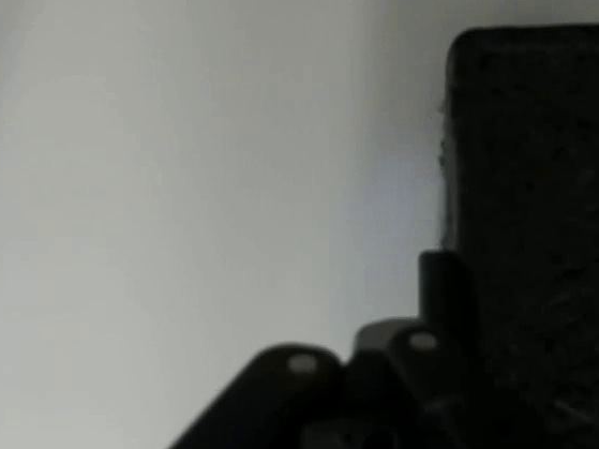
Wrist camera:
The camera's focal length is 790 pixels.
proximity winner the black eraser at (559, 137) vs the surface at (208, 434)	surface at (208, 434)
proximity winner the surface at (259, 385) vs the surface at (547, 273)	surface at (259, 385)
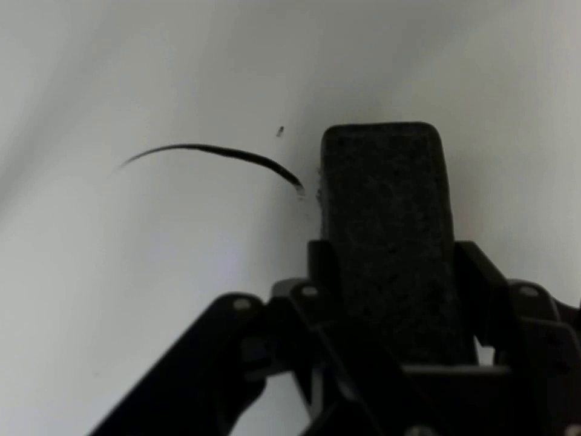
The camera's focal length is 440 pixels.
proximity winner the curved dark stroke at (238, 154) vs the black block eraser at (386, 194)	black block eraser
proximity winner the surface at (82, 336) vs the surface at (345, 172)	surface at (345, 172)
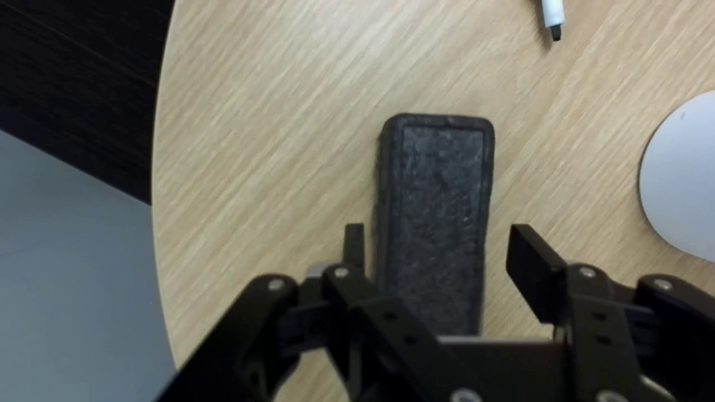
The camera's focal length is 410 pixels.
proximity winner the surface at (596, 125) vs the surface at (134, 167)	surface at (596, 125)
